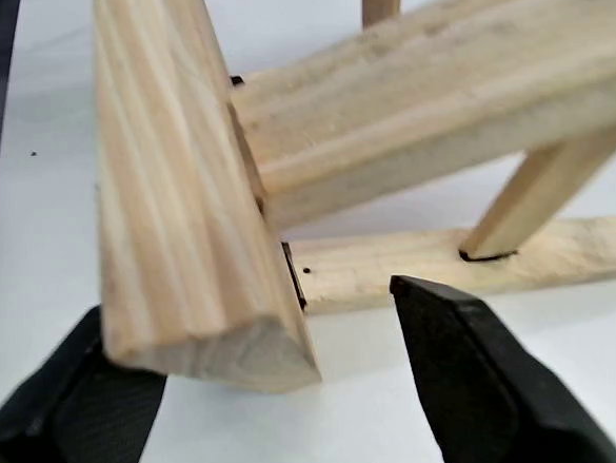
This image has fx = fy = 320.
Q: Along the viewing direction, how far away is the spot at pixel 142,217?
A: 0.062 m.
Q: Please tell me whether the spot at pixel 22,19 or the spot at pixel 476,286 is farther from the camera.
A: The spot at pixel 22,19 is further.
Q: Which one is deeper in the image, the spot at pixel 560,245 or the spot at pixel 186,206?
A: That would be the spot at pixel 560,245.
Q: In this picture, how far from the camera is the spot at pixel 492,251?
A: It's roughly 0.185 m from the lens.
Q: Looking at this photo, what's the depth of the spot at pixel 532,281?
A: The camera is 0.190 m from the spot at pixel 532,281.
